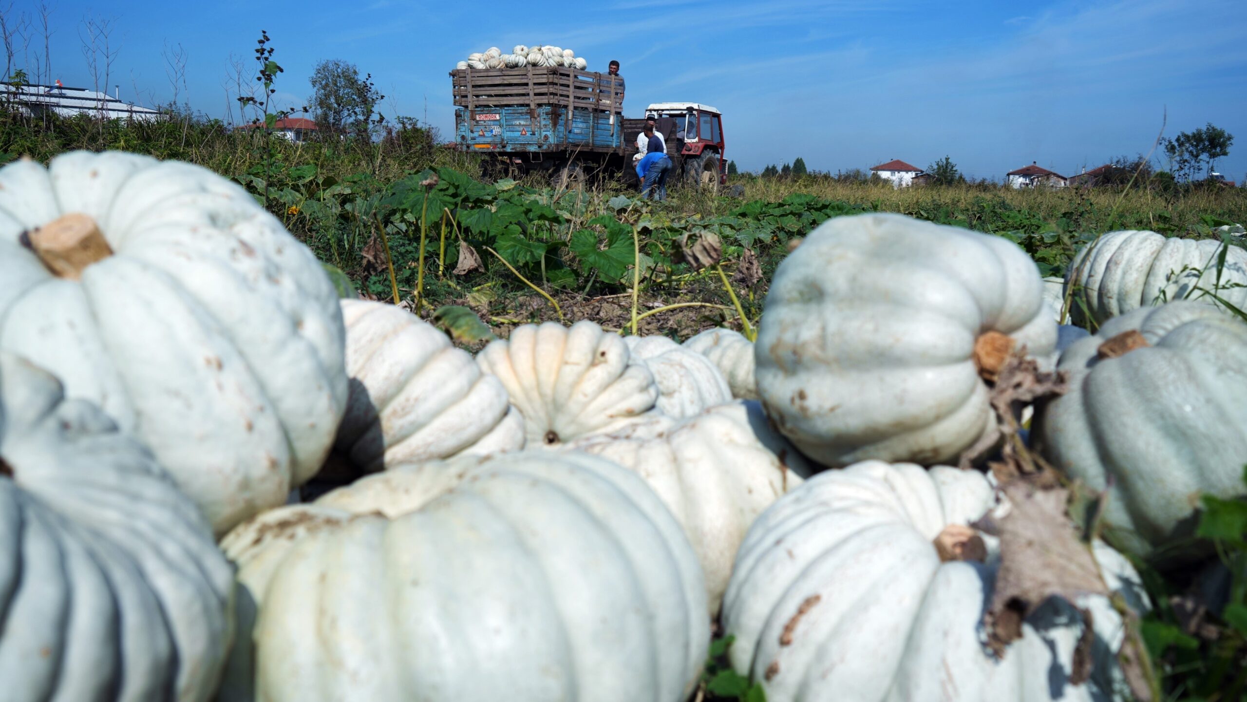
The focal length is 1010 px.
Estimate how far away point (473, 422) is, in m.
1.29
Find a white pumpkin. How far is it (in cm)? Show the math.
Location: (894, 338)
Edge pixels: (760, 395), (1036, 273)
Span in the image = sqrt((1036 - 760)^2 + (395 - 273)^2) = 302 px
True span ≈ 37.1 cm
Distance from the camera = focal length * true span / span in the image = 1010 * 37.1 / 302 = 124.1 cm
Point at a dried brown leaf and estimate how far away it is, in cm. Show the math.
Location: (1035, 560)
Edge pixels: (1003, 655), (1048, 490)
Span in the image = sqrt((1048 - 1003)^2 + (655 - 490)^2) = 171 px
True span ≈ 18.8 cm
Distance from the camera = focal length * true span / span in the image = 1010 * 18.8 / 171 = 111.0 cm
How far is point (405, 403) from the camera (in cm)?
127.5
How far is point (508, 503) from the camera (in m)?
1.13
